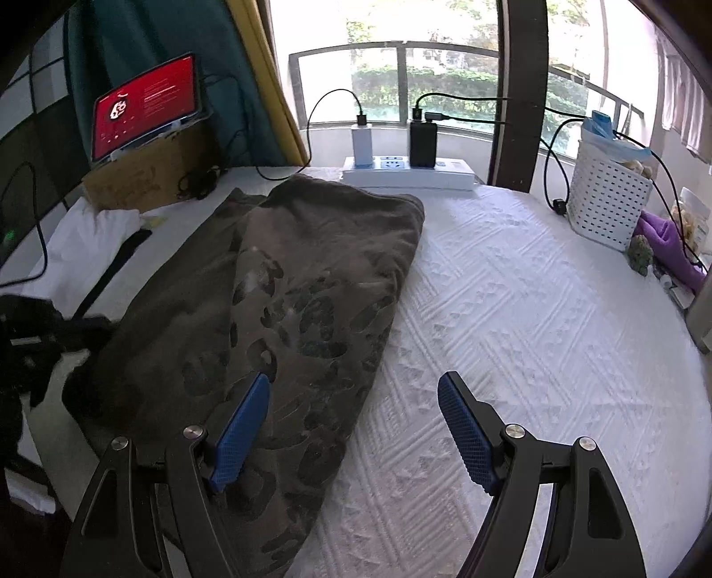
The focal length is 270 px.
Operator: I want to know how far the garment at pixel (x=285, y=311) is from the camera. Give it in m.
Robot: 0.19 m
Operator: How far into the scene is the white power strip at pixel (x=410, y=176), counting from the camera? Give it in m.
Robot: 0.34 m
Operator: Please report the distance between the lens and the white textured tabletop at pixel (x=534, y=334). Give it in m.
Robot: 0.18 m
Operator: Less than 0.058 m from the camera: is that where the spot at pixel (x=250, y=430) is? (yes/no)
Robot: No
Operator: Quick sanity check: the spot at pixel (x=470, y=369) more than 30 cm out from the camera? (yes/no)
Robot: No
